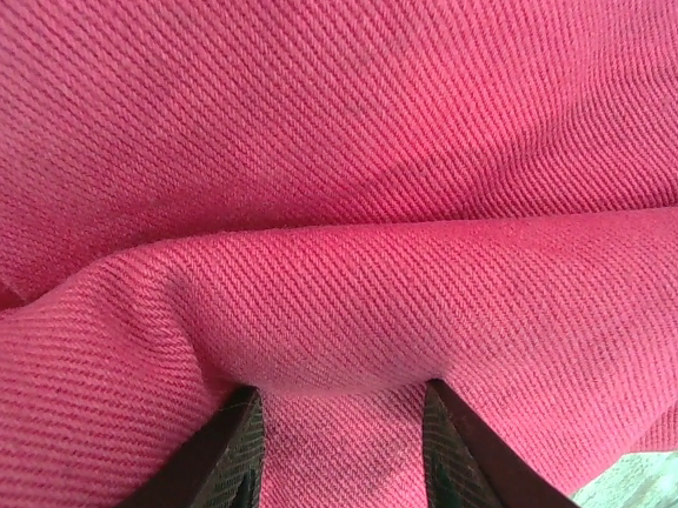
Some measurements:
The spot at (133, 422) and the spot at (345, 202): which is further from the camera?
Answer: The spot at (345, 202)
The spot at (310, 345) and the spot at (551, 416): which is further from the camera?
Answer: The spot at (551, 416)
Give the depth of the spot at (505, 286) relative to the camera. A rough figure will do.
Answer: Approx. 9 centimetres
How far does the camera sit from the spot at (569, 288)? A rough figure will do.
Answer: Approx. 10 centimetres
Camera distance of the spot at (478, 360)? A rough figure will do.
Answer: Approx. 9 centimetres
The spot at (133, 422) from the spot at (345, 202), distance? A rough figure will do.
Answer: Approx. 5 centimetres
